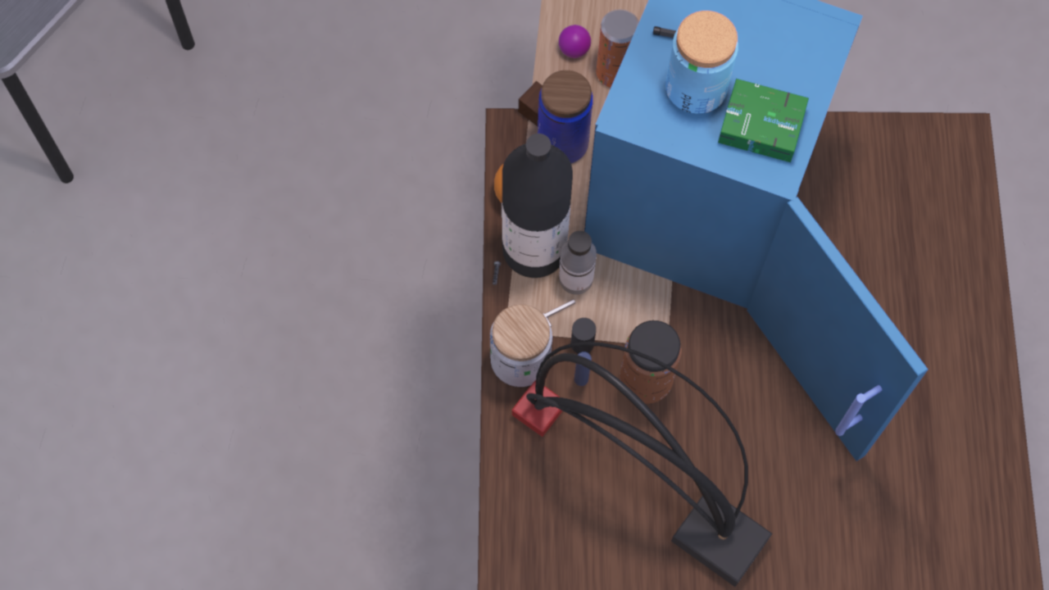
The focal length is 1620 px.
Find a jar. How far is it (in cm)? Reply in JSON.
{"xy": [519, 344], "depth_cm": 205.2}
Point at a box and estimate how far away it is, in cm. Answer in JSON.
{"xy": [763, 120], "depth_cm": 187.5}
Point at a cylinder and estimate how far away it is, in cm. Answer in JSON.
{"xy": [582, 371], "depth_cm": 209.6}
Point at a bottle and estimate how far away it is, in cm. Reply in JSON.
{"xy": [577, 263], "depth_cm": 210.8}
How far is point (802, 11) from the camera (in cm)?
196.3
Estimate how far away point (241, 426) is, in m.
3.09
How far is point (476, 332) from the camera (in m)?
3.17
